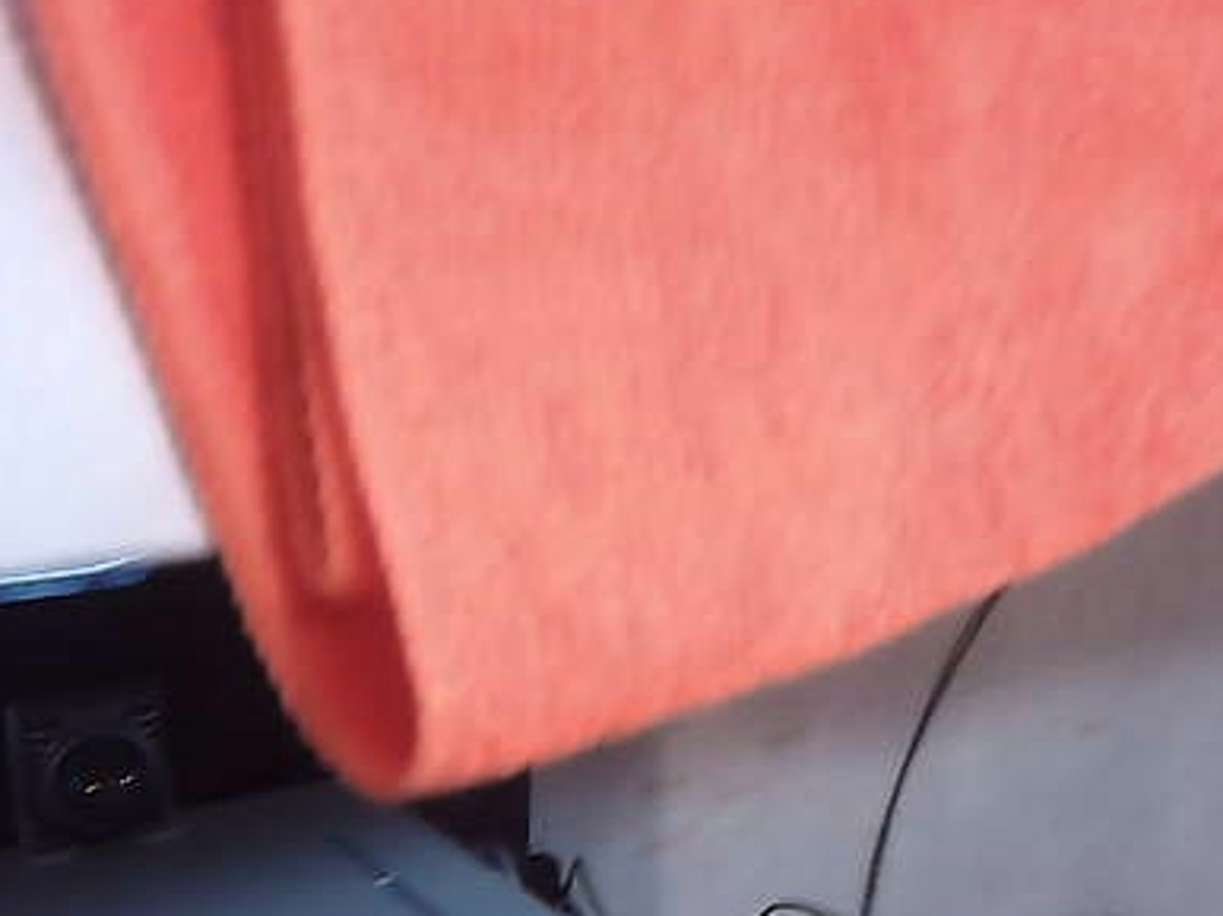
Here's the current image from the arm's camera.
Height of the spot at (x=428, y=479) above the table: 18 mm
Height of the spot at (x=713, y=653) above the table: 20 mm
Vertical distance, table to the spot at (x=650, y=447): 16 mm
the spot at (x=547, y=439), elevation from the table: 16 mm
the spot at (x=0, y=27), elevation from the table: 0 mm
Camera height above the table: 129 mm
